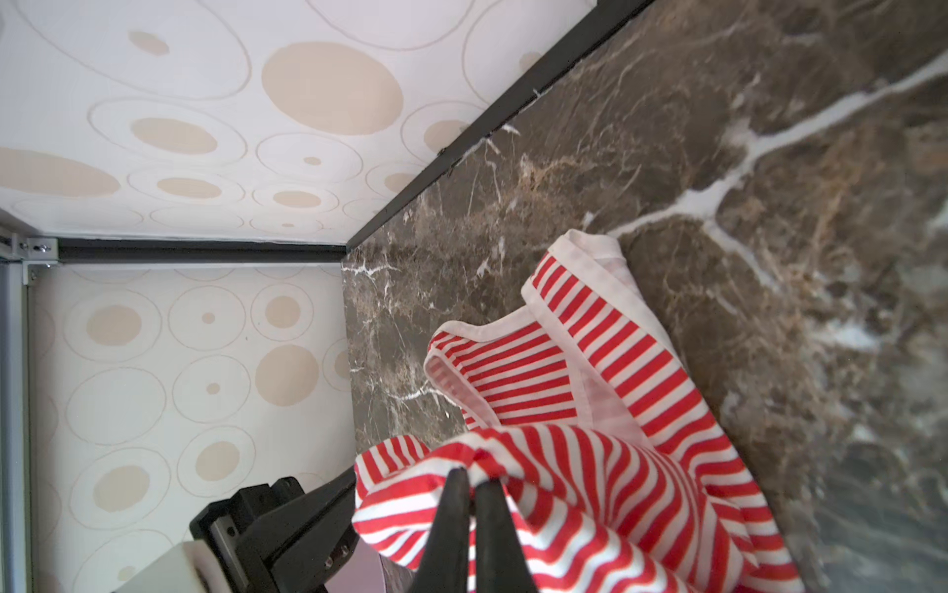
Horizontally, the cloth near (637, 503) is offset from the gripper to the right.
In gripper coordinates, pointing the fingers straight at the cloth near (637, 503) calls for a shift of 58 mm right and 26 mm down.
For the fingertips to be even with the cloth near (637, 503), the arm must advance 11 mm.
